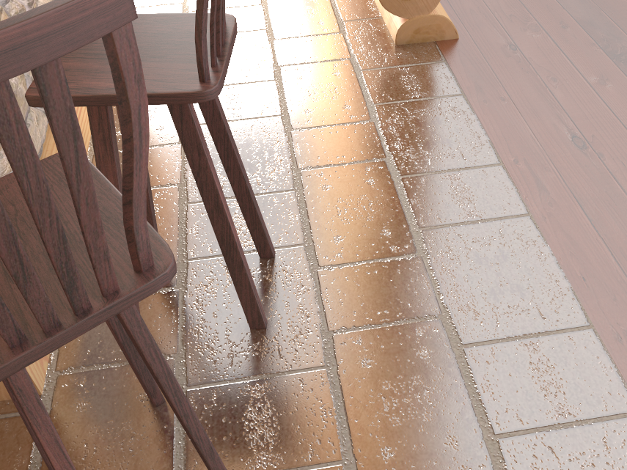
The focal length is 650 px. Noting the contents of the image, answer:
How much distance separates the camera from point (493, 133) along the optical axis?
2.69m

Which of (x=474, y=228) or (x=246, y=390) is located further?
(x=474, y=228)

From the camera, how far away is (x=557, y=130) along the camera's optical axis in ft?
8.78

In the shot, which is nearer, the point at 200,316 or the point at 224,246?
the point at 224,246

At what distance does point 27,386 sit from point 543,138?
7.24 ft

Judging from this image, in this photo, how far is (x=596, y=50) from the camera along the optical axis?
3.13 meters

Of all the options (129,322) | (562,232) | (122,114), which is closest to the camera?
(122,114)

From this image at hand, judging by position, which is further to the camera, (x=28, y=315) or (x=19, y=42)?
(x=28, y=315)

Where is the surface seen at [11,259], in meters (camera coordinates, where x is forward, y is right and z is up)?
(0.82, -0.37, -0.03)

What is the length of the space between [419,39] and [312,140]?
96cm

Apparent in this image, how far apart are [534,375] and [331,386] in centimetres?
58

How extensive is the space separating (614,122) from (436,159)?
803mm

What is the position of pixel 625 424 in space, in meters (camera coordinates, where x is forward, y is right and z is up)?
(1.71, 0.84, -0.51)

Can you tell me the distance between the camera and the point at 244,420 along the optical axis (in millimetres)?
1794

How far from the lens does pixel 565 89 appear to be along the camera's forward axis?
2898mm

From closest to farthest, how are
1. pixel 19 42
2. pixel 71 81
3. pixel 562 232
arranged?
1. pixel 19 42
2. pixel 71 81
3. pixel 562 232

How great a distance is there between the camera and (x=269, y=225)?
236 cm

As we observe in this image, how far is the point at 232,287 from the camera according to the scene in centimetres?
215

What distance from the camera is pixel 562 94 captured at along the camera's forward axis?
287cm

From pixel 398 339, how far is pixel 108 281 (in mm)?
1152

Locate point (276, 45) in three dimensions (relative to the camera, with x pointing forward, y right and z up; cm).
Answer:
(332, -19, 96)

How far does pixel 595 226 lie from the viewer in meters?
2.26

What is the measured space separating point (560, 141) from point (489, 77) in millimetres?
549
